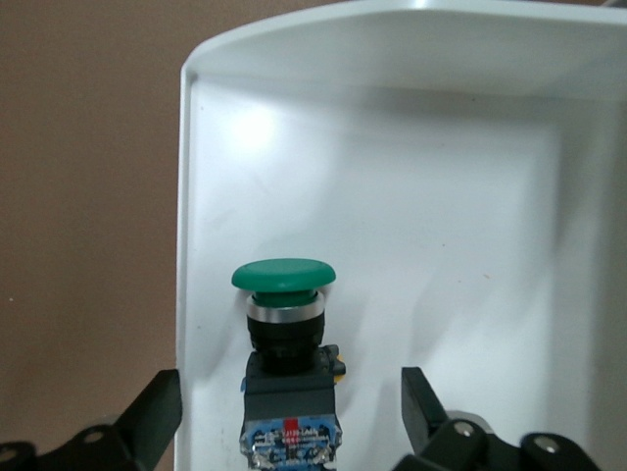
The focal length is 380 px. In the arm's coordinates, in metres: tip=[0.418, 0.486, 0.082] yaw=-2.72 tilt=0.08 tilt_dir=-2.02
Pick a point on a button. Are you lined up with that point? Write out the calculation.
Button: at (285, 343)
Going straight down, the gripper lands at: (290, 375)
Gap right in the picture ≈ -0.001 m
Gap up in the picture ≈ 0.025 m
Picture right, in the arm's axes = (cos(yaw), sin(yaw)) = (cos(-2.72), sin(-2.72)) = (-0.912, -0.409)
Picture up, in the arm's axes = (-sin(yaw), cos(yaw)) = (0.409, -0.912)
Move = gap right · picture right + gap up · picture up = -0.001 · (-0.912, -0.409) + 0.025 · (0.409, -0.912) = (0.011, -0.022) m
Goal = tip + move = (0.418, 0.486) + (0.011, -0.022) = (0.429, 0.464) m
Length of the move = √(0.011² + (-0.022)²) = 0.025 m
Lined up (within 0.02 m)? 0.025 ≥ 0.02, so no
